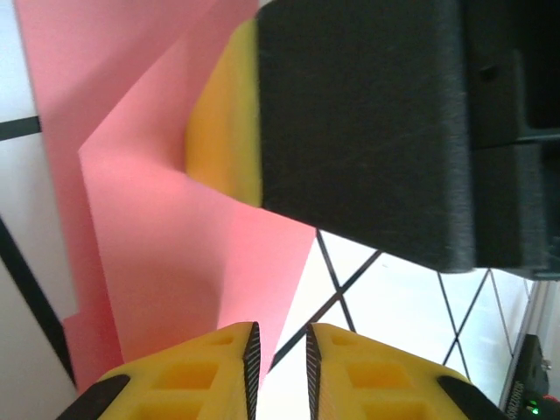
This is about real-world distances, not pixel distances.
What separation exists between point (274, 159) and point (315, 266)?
0.303 feet

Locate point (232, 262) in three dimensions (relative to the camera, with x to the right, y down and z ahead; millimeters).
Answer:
(-16, 18, 121)

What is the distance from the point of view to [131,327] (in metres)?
0.10

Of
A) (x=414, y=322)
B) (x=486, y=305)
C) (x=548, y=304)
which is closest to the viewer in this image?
(x=414, y=322)

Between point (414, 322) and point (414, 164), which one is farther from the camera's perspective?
point (414, 322)

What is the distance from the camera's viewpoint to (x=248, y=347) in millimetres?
79

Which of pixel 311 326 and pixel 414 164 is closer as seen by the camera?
pixel 414 164

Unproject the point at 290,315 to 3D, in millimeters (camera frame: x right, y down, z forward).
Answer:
(5, 41, 138)

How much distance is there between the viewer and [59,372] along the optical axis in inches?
3.28

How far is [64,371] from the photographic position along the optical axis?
0.08m

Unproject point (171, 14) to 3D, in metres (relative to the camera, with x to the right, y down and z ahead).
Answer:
(-0.036, -0.065, 0.114)

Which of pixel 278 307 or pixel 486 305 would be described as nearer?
pixel 278 307

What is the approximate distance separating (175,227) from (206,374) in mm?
49

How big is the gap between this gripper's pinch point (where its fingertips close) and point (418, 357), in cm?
3.6

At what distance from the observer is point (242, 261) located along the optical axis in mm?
124

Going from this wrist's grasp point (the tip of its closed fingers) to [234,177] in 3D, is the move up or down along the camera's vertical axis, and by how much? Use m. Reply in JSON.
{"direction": "up", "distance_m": 0.041}

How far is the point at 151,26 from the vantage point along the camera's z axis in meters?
0.11

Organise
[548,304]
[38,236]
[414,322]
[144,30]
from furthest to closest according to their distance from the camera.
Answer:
1. [548,304]
2. [414,322]
3. [144,30]
4. [38,236]

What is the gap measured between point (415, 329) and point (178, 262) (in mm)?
159

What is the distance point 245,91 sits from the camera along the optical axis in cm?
6.8

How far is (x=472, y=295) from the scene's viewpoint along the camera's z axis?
0.906 ft

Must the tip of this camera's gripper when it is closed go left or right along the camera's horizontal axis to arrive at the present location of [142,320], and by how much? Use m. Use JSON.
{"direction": "left", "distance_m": 0.040}

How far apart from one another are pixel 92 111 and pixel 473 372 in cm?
30.2

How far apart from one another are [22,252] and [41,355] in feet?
0.08

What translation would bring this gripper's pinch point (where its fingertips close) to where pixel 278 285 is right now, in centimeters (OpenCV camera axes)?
(-0.1, -0.6, 4.1)

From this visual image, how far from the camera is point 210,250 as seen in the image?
116 mm

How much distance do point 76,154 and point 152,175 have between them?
21mm
